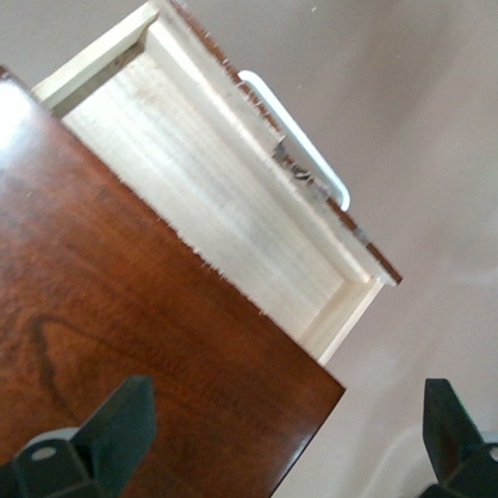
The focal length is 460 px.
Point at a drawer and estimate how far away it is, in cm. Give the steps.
Location: (211, 185)
Edge pixels: (100, 37), (368, 305)
Size in pixels = sqrt((368 - 100)**2 + (305 - 37)**2) = 379 px
Physical size ~ 33.4 cm
Distance from the camera = focal length * physical size / size in pixels = 460 * 33.4 / 379 = 40.5 cm
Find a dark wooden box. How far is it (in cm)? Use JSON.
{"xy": [56, 316], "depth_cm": 28.9}
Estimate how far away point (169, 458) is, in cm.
33.1
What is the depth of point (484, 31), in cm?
75.2
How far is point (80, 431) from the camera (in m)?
0.111
